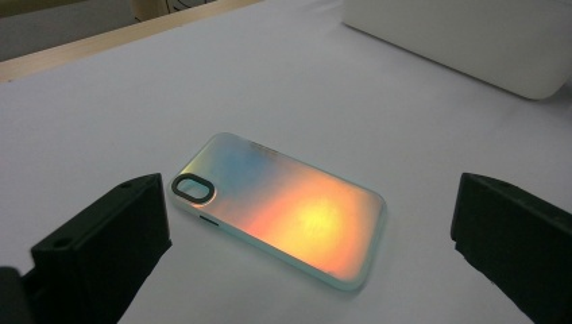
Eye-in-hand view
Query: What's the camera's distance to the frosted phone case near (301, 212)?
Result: Around 20.4 centimetres.
